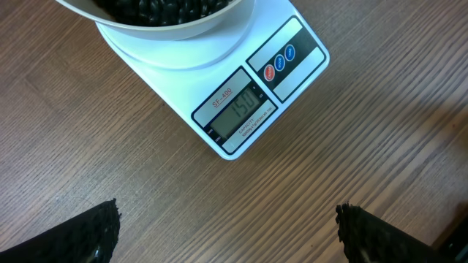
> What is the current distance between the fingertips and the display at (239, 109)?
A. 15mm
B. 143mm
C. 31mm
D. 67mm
B
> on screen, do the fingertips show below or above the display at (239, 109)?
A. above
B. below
B
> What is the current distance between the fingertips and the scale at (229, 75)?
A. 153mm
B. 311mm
A
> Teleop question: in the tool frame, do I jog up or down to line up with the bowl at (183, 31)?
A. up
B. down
A
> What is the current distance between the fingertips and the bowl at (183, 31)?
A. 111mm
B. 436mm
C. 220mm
A
